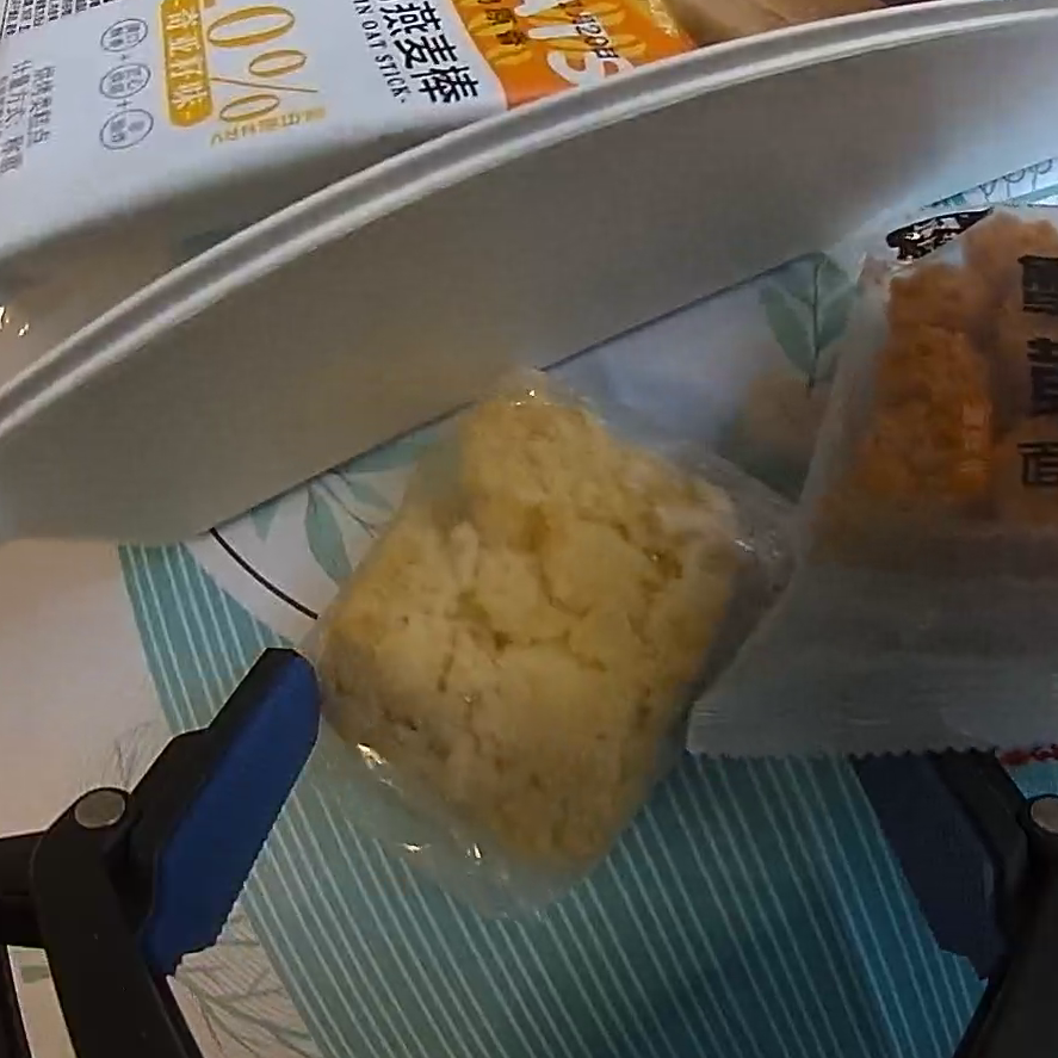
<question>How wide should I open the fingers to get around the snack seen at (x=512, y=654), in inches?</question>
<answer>2.2 inches</answer>
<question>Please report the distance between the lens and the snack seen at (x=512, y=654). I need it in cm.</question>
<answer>11.0 centimeters</answer>
